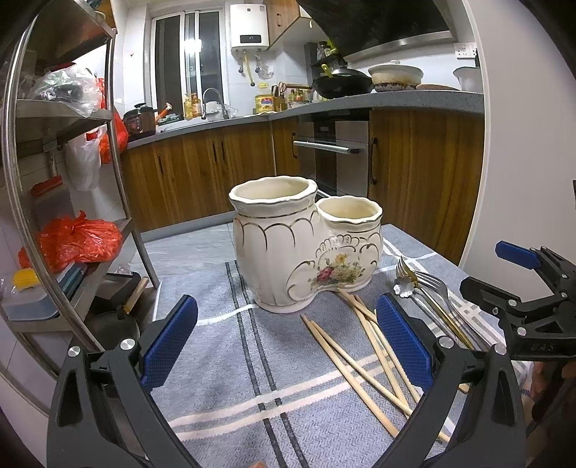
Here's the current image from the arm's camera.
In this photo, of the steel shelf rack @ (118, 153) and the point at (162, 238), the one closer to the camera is the steel shelf rack @ (118, 153).
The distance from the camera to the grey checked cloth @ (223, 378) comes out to 16.5 cm.
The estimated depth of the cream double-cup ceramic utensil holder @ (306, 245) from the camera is 19.8 cm.
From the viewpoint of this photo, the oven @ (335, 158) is 85.0 cm away.
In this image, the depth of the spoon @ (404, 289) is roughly 24.5 cm.
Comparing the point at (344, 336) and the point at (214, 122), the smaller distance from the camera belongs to the point at (344, 336).
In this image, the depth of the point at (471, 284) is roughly 11.9 cm.
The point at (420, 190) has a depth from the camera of 48.8 cm.
